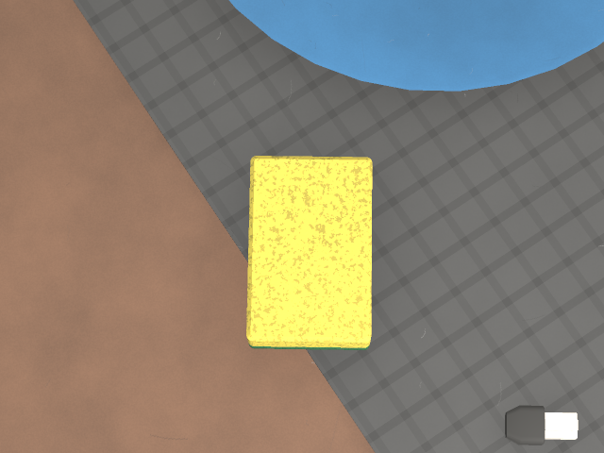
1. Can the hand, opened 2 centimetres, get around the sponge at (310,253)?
no
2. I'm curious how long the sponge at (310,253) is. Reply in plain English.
Somewhere around 8.9 centimetres.
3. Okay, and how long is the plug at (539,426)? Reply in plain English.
3.2 centimetres end to end.
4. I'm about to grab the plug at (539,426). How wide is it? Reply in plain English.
Maybe 1.7 centimetres.
